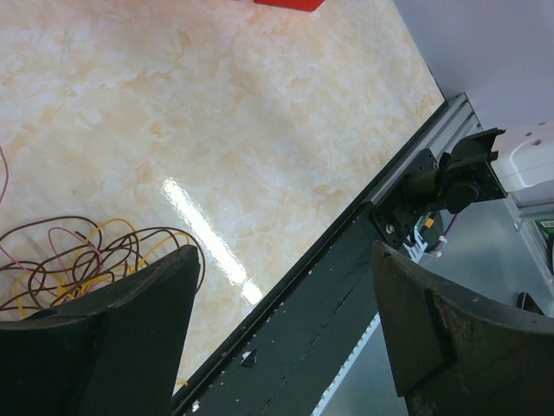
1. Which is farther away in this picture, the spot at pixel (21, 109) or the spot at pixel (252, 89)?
spot at pixel (252, 89)
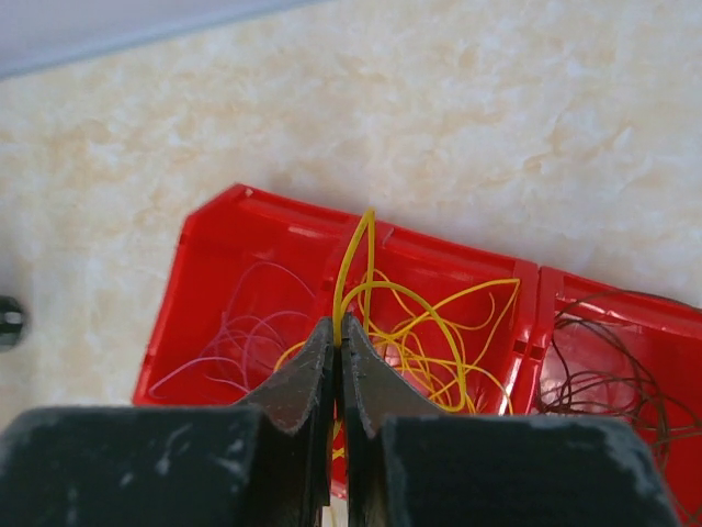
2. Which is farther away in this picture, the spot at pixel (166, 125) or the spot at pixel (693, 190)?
spot at pixel (166, 125)
